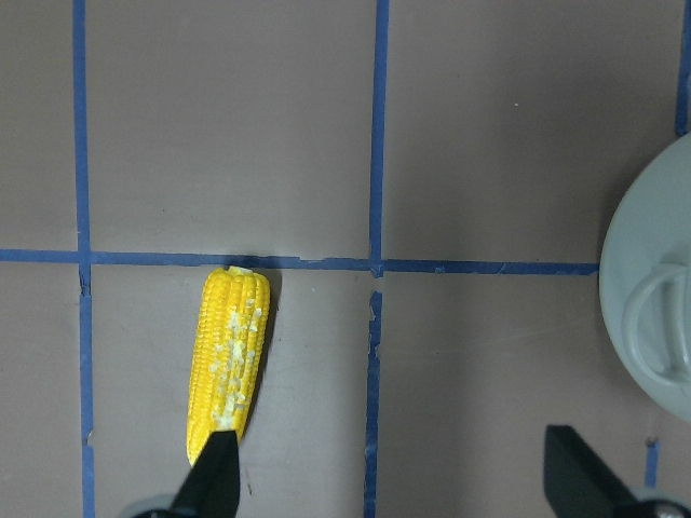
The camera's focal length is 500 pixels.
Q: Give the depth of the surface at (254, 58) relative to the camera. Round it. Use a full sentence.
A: Seen from the camera, the surface at (254, 58) lies at a depth of 37 centimetres.
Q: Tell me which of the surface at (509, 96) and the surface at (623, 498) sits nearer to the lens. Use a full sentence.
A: The nearer to the camera, of the surface at (509, 96) and the surface at (623, 498), is the surface at (623, 498).
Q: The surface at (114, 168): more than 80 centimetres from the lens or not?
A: No.
